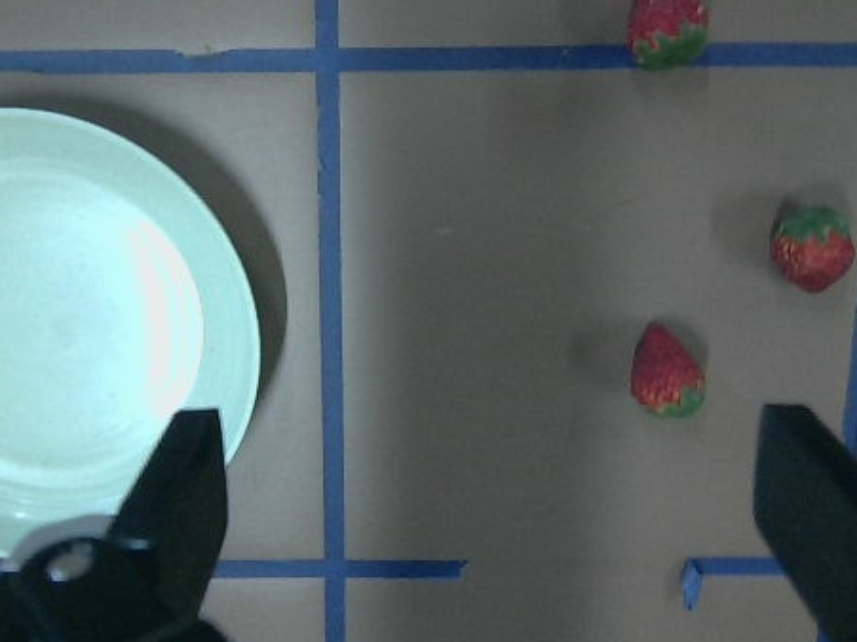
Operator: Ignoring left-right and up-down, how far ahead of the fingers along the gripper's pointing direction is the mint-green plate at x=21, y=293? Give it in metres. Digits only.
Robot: 0.222
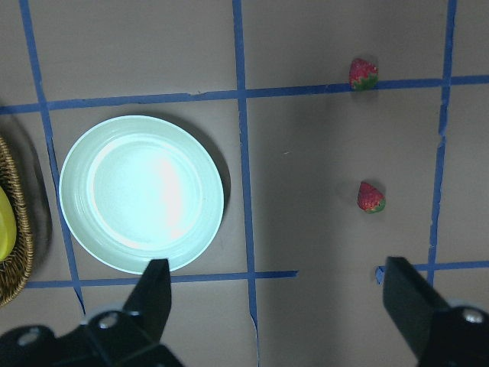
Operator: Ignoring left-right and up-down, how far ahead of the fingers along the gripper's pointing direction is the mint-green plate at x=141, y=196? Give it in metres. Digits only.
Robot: 0.284
